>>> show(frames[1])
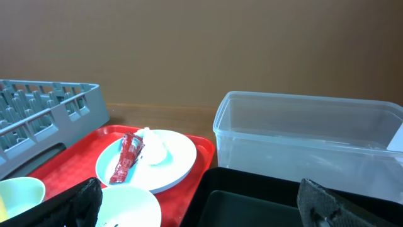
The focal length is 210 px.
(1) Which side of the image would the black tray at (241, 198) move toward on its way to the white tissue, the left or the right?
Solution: left
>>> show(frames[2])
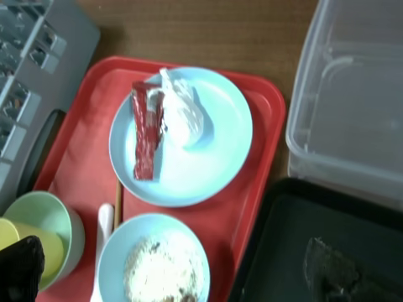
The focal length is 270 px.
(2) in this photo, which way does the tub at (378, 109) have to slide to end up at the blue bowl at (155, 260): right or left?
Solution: left
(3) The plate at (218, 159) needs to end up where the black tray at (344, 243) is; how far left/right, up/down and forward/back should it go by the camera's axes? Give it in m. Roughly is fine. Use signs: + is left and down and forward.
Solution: -0.12, 0.08, -0.06
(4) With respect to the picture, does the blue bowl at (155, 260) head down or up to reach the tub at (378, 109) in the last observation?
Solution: up
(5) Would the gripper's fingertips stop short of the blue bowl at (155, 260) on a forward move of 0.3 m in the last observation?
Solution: no
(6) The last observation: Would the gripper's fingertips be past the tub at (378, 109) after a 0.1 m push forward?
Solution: no
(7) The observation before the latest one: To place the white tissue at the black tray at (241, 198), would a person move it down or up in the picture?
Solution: down
